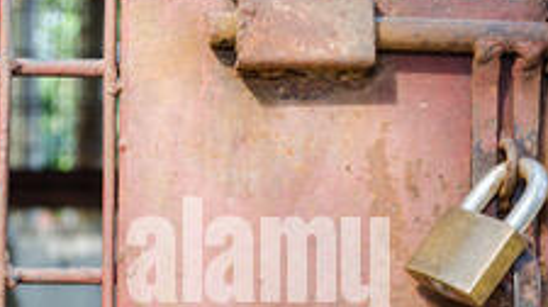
Q1. Sanity check: how long is the brass padlock near (481, 237) really?
A1. around 7.4 centimetres

Q2. How wide is the brass padlock near (481, 237) from the gripper's point of view?
A2. around 3.8 centimetres

Q3. What depth would a depth sensor at the camera report for the weathered metal plate near (288, 176)?
A3. around 59.6 centimetres

Q4. Estimate the true distance between the brass padlock near (481, 237) and the weathered metal plate near (288, 176).
A4. around 11.0 centimetres

